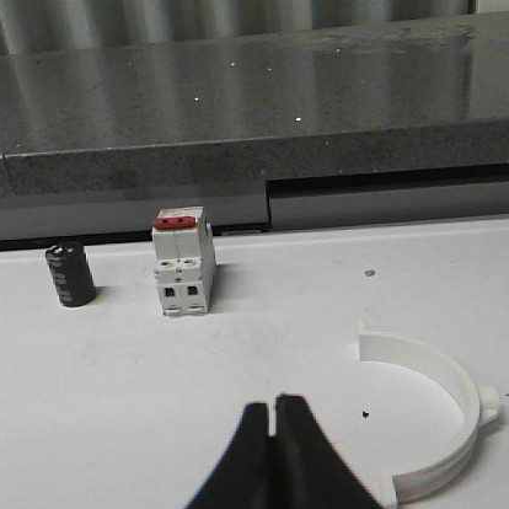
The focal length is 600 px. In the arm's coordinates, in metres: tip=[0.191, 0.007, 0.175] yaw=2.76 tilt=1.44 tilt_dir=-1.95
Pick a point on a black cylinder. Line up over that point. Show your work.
Black cylinder: pixel (67, 258)
Where the gripper would land: below the picture
Gap right in the picture: about -0.172 m
Gap up in the picture: about 0.339 m
Picture right, in the arm's axes = (cos(yaw), sin(yaw)) = (cos(2.76), sin(2.76)) = (-0.928, 0.372)
Picture up, in the arm's axes = (-sin(yaw), cos(yaw)) = (-0.372, -0.928)
Move = gap right * picture right + gap up * picture up = -0.172 * (-0.928, 0.372) + 0.339 * (-0.372, -0.928) = (0.034, -0.379) m
Goal = tip + move = (0.191, 0.007) + (0.034, -0.379) = (0.225, -0.372) m
Length of the move = sqrt(0.034^2 + (-0.379)^2) = 0.381 m
Lined up to begin with (within 0.02 m)? 0.381 >= 0.02, so no
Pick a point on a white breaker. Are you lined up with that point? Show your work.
White breaker: pixel (181, 230)
Where the gripper would land: below the picture
Gap right in the picture: about -0.078 m
Gap up in the picture: about 0.328 m
Picture right, in the arm's axes = (cos(yaw), sin(yaw)) = (cos(2.76), sin(2.76)) = (-0.928, 0.372)
Picture up, in the arm's axes = (-sin(yaw), cos(yaw)) = (-0.372, -0.928)
Move = gap right * picture right + gap up * picture up = -0.078 * (-0.928, 0.372) + 0.328 * (-0.372, -0.928) = (-0.050, -0.333) m
Goal = tip + move = (0.191, 0.007) + (-0.050, -0.333) = (0.141, -0.326) m
Length of the move = sqrt((-0.050)^2 + (-0.333)^2) = 0.337 m
Lined up (within 0.02 m)? 0.337 >= 0.02, so no
